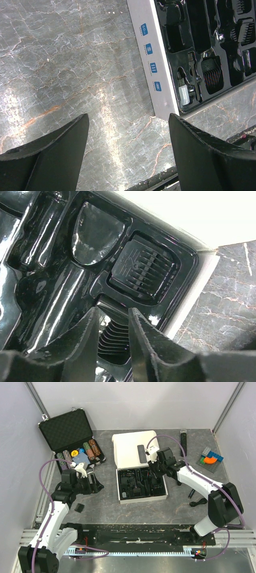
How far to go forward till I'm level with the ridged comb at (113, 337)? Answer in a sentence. I'd say 10 millimetres.
